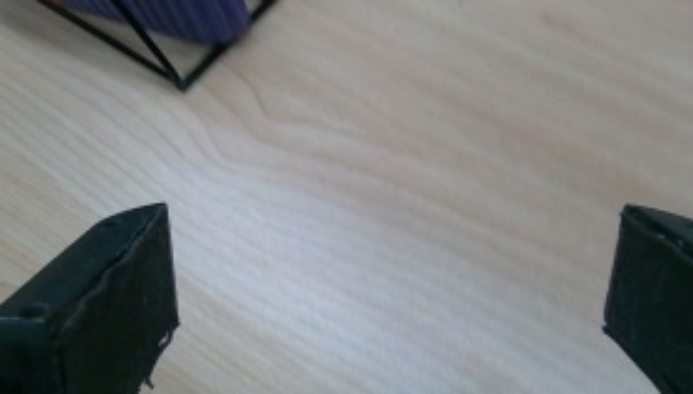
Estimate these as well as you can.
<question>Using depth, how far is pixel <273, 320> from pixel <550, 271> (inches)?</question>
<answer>3.8in</answer>
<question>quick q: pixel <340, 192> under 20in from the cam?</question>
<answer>yes</answer>
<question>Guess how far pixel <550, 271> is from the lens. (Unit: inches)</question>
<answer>7.2in</answer>
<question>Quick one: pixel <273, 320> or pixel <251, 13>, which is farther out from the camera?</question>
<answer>pixel <251, 13></answer>
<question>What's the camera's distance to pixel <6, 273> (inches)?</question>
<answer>7.9in</answer>
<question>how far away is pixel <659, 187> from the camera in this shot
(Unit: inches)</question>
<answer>7.6in</answer>
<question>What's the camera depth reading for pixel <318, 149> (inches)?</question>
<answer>8.5in</answer>
